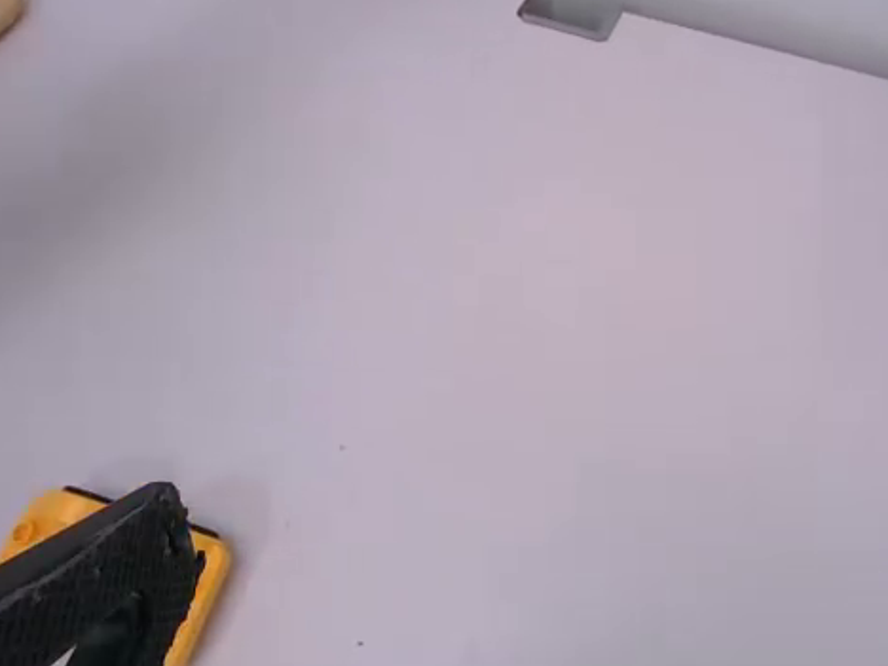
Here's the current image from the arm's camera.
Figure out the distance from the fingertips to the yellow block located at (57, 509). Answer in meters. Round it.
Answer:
0.31 metres
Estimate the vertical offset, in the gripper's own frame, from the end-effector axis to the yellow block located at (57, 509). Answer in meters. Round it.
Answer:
down 0.16 metres
